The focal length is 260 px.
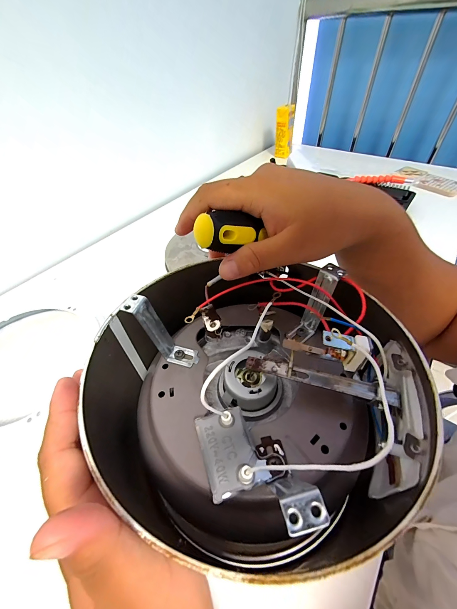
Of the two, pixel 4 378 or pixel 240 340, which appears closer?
pixel 240 340

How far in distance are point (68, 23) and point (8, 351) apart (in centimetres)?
111.0

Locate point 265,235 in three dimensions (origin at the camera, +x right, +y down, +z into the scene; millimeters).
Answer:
(27, -49, 182)

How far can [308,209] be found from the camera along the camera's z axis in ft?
0.516

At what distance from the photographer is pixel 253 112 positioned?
0.995 metres

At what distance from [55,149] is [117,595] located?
48.98 inches

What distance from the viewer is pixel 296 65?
34.12 inches

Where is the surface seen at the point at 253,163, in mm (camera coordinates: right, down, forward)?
(83, -462, 838)

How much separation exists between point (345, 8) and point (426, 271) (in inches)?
39.25

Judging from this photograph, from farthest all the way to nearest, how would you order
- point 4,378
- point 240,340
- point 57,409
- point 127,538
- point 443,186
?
point 443,186 → point 4,378 → point 240,340 → point 57,409 → point 127,538

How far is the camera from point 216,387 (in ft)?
0.691

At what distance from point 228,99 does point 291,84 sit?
0.231 meters

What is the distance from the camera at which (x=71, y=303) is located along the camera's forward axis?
14.76 inches

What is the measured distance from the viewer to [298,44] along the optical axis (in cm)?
81.1

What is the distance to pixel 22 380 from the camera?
1.068 ft

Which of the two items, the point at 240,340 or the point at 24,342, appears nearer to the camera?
the point at 240,340

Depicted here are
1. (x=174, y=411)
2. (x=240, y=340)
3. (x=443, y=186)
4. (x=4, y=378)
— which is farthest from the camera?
(x=443, y=186)

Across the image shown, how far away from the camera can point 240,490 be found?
142 mm

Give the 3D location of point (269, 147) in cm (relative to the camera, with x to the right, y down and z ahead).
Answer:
(15.0, -56.6, 92.0)

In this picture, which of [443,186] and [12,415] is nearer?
[12,415]

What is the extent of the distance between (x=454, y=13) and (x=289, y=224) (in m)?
0.994

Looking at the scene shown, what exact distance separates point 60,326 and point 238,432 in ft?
1.021

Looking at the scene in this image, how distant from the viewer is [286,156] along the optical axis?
0.846 meters
